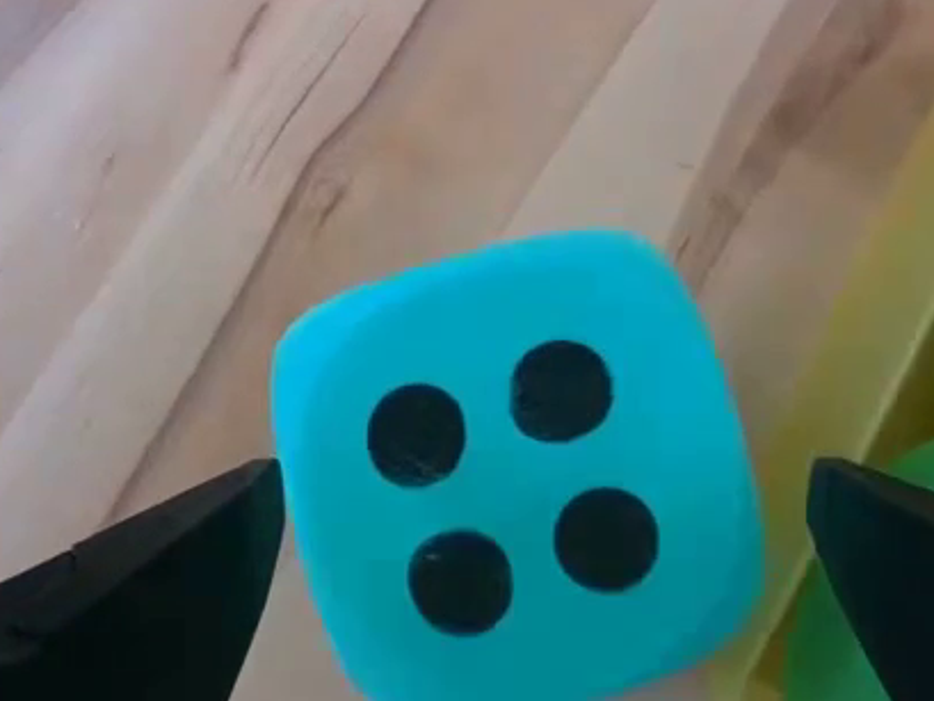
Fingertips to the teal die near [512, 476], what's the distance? 15 millimeters
